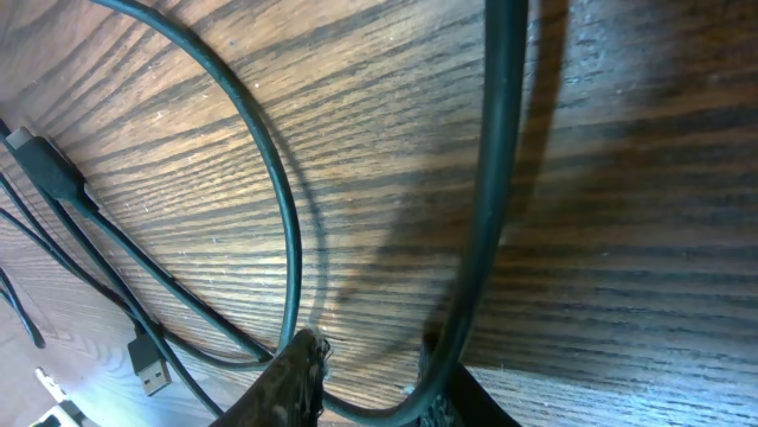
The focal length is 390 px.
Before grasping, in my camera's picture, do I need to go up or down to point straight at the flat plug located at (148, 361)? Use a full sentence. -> In the gripper's camera frame, the direction toward the flat plug located at (148, 361) is down.
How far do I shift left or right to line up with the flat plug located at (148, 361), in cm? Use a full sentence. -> The left-right offset of the flat plug located at (148, 361) with respect to the end effector is 12.3 cm left.
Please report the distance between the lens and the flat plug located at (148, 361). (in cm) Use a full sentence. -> The estimated depth of the flat plug located at (148, 361) from the camera is 20.5 cm.
